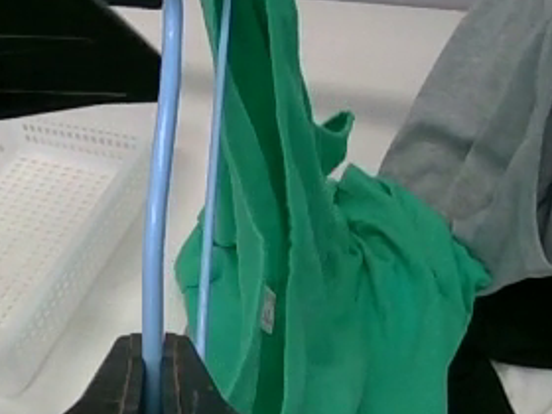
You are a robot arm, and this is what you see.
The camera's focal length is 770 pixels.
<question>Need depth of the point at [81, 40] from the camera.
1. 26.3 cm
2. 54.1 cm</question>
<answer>1</answer>
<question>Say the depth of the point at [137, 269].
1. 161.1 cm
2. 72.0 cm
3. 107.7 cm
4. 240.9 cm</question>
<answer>2</answer>
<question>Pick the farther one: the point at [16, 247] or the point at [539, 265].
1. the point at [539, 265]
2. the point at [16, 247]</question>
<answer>2</answer>
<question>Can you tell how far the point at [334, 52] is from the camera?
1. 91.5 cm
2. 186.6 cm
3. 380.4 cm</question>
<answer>1</answer>
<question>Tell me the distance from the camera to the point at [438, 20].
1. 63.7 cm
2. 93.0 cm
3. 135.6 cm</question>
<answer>2</answer>
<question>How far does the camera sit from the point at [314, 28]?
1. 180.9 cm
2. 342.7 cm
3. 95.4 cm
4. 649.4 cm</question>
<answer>3</answer>
